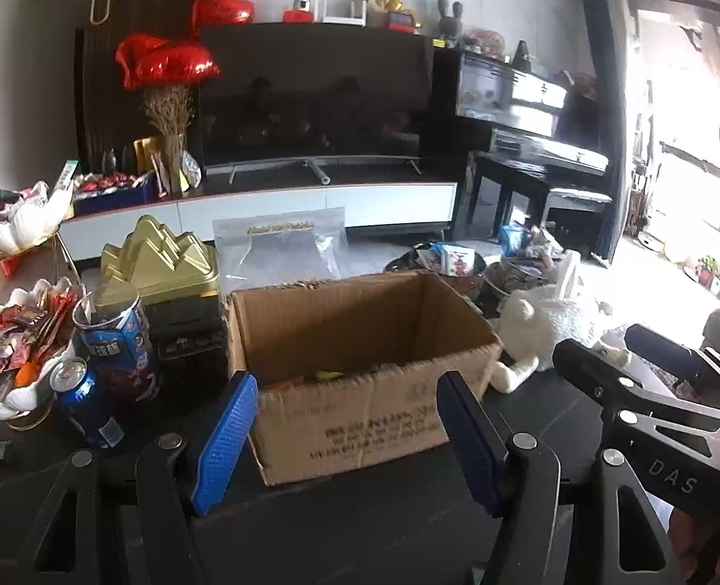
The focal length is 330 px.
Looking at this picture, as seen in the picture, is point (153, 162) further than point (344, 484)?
Yes

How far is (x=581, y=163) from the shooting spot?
1.564 m

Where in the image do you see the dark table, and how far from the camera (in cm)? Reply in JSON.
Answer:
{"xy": [351, 544], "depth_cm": 24.6}

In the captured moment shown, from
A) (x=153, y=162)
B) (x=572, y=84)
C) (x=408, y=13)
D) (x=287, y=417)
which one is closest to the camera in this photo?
(x=287, y=417)

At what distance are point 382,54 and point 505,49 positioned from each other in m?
0.925

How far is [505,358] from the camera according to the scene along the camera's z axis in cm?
47.7

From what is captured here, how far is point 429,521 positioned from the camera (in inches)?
10.57

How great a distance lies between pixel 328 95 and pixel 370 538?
1644 mm

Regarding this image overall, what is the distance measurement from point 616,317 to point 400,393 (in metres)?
1.679

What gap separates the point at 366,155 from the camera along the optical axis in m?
1.617

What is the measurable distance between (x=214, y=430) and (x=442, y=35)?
2.007m

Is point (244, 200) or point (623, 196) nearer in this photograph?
point (244, 200)

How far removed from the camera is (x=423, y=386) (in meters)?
0.263

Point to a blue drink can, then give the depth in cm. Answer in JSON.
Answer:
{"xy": [85, 405], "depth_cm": 24.1}

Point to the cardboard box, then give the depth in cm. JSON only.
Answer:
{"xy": [362, 356], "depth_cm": 42.2}

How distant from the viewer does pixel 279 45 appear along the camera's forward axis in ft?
3.805

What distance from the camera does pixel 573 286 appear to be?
0.457 meters

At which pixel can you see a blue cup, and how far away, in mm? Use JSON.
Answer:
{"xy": [117, 346], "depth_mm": 297}

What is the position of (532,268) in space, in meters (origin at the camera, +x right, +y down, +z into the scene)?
(0.331, -0.046, 0.571)

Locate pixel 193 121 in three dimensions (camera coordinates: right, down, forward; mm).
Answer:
(-752, -782, 1221)

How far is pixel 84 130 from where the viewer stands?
1087 mm
